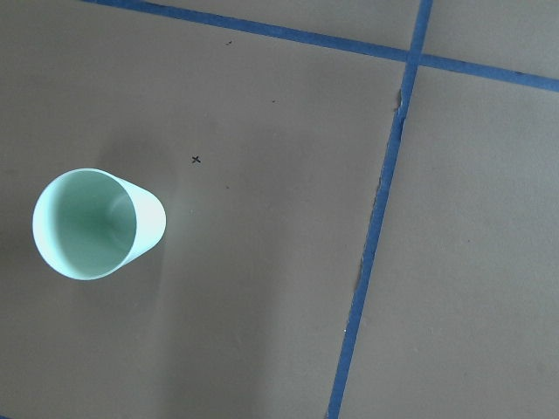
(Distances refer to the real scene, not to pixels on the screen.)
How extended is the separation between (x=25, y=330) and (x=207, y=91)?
0.896 ft

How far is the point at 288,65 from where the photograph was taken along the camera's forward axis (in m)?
0.351

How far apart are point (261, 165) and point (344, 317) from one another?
0.150 metres

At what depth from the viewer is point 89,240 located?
1.094 feet

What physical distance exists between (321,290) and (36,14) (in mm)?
359

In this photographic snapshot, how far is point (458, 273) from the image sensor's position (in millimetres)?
341

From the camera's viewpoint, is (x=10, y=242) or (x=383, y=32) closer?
(x=383, y=32)

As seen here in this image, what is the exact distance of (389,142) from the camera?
345mm

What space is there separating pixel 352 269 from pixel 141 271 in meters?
0.186

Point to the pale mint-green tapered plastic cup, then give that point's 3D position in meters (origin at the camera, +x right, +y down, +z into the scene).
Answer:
(97,223), at (-0.158, 0.014, 0.349)

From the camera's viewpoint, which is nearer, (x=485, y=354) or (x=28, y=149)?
(x=485, y=354)

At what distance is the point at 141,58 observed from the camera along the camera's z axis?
360mm

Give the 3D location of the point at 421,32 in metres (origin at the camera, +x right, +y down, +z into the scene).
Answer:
(0.120, -0.149, 0.343)

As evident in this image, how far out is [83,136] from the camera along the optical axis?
363 millimetres

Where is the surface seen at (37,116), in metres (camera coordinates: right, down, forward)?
(-0.221, -0.083, 0.366)

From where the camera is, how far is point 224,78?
354 millimetres

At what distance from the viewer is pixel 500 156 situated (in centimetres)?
33.9
